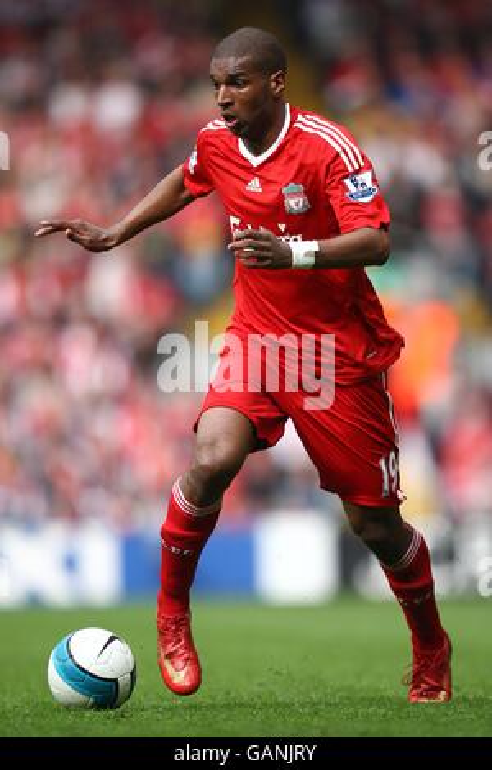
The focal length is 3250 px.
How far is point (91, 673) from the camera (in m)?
11.672
